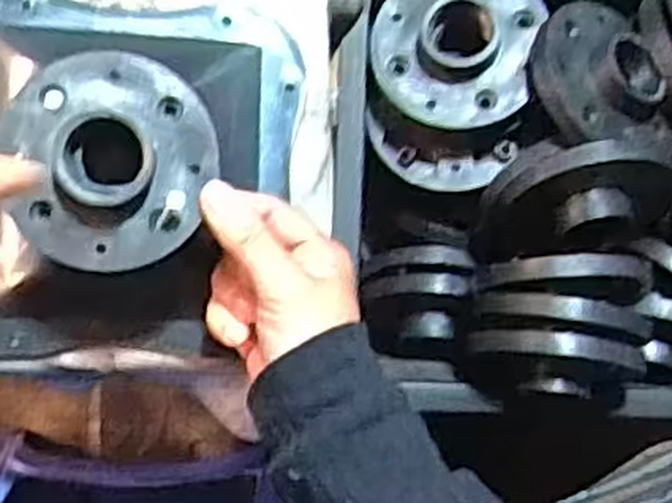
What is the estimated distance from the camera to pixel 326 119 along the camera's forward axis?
516 millimetres

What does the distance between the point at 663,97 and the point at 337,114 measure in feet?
0.58

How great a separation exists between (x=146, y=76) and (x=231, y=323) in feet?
0.40

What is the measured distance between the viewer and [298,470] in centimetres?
41.7

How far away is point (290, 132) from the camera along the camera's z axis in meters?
0.51

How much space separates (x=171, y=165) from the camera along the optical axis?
16.83 inches

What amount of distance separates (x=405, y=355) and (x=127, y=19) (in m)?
0.26

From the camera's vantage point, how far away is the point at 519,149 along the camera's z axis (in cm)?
51.3

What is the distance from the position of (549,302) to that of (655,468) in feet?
0.33

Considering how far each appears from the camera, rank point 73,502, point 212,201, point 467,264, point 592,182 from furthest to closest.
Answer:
point 73,502 → point 467,264 → point 592,182 → point 212,201

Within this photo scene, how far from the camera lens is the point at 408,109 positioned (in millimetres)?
502

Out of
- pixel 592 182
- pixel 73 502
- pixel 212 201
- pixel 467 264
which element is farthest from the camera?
pixel 73 502

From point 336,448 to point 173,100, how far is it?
0.571ft

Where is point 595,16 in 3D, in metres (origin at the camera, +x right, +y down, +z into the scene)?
(0.144, -0.131, 0.511)

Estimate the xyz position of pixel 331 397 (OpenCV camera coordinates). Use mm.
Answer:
(-2, 64, 407)

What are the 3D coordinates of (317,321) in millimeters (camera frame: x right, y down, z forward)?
(-8, 32, 420)

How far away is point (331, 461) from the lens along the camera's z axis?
0.40 m

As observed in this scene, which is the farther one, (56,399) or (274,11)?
(56,399)

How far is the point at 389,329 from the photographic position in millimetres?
585

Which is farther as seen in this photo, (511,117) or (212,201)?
(511,117)

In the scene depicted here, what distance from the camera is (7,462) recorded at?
67.0 cm

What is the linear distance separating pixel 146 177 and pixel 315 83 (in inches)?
5.40

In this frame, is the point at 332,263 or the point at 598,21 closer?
the point at 332,263
